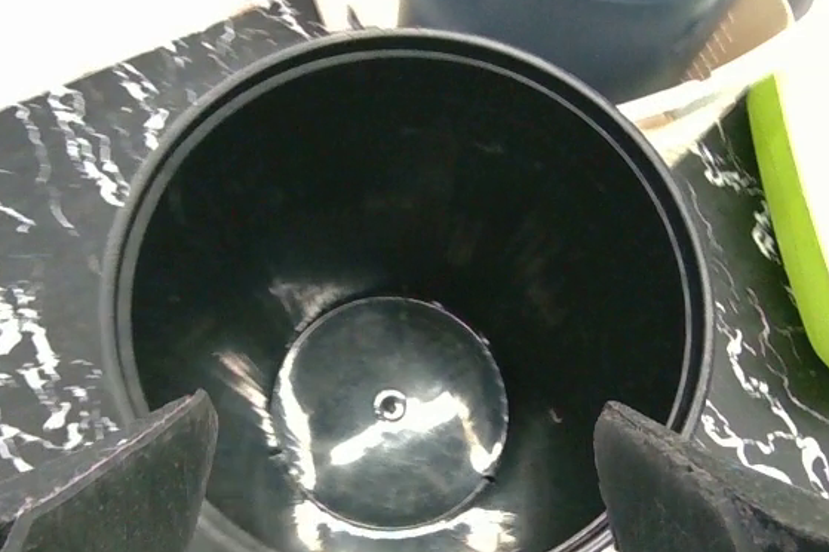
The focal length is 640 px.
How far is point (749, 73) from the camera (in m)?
0.383
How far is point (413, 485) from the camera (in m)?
0.483
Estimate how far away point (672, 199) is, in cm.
25.8
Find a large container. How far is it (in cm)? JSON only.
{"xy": [405, 269], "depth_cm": 46.7}
